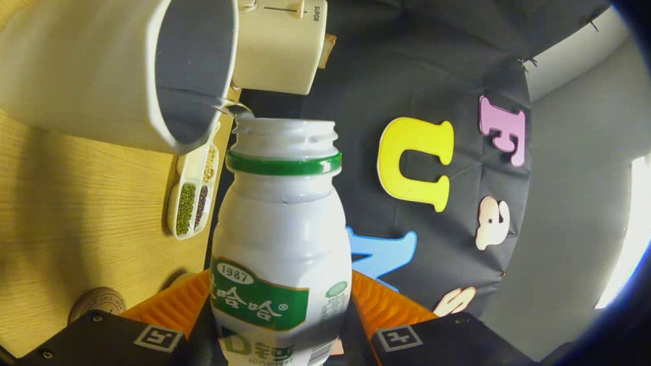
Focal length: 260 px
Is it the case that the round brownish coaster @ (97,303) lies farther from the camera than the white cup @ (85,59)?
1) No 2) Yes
2) Yes

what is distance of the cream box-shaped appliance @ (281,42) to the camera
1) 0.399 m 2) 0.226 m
1) 0.399 m

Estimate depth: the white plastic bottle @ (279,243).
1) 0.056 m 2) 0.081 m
2) 0.081 m

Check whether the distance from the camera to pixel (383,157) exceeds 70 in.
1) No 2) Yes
1) No

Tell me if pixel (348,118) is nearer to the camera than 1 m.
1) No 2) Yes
2) Yes

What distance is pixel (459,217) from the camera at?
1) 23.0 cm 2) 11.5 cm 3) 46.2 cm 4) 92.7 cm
4) 92.7 cm

